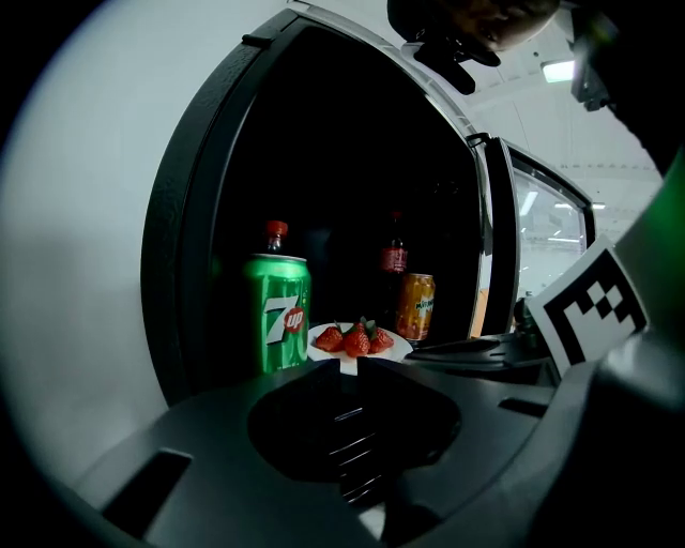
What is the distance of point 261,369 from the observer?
10.2 centimetres

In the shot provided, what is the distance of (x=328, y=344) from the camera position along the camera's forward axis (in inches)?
7.50

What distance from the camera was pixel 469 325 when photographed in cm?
22.4

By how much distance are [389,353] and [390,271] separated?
0.155 metres

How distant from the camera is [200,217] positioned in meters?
0.055

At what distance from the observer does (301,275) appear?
0.122m

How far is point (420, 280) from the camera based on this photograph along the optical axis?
0.810ft

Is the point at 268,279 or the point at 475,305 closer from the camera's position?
the point at 268,279

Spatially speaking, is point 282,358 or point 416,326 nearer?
point 282,358

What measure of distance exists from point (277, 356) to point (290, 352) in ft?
0.035

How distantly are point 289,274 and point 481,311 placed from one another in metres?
0.299

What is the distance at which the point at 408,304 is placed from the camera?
0.826 ft

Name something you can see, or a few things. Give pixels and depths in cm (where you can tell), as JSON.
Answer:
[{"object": "green can", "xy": [276, 309], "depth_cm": 10.6}, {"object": "strawberries", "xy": [356, 340], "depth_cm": 18.6}, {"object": "open door", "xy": [503, 245]}]

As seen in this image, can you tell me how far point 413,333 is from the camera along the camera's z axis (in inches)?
9.73

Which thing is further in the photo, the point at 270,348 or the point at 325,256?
the point at 325,256

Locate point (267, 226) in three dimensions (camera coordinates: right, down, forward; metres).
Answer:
(-0.091, -0.058, 0.180)

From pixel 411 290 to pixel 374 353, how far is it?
0.118 metres

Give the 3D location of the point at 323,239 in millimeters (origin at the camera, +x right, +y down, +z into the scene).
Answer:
(-40, -75, 335)
